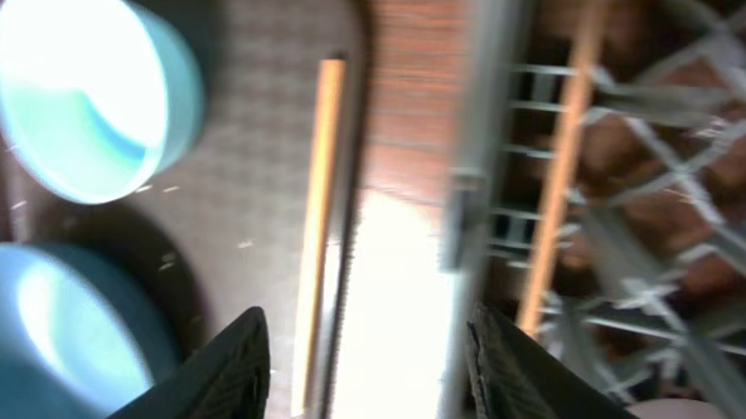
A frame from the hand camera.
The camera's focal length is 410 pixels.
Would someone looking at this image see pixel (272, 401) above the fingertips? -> no
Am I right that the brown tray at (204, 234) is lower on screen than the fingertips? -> no
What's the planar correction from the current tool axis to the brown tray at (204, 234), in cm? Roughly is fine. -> left: 11 centimeters, then down: 7 centimeters
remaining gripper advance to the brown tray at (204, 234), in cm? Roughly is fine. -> about 17 centimeters
